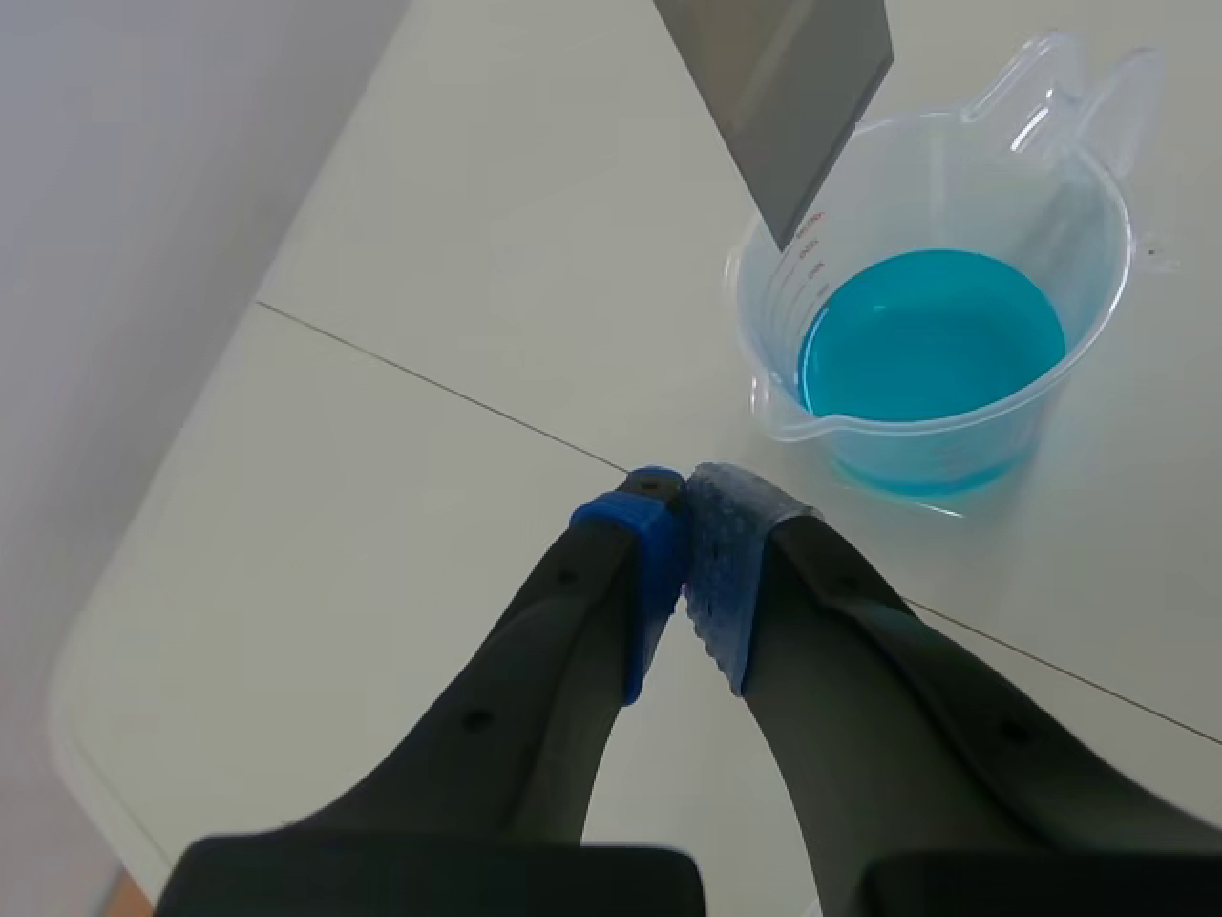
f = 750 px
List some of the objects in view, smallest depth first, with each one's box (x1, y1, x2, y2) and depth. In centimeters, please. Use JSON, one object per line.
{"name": "clear plastic measuring cup", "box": [726, 32, 1163, 495], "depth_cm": 20.4}
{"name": "blue liquid", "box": [800, 250, 1065, 422], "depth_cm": 25.2}

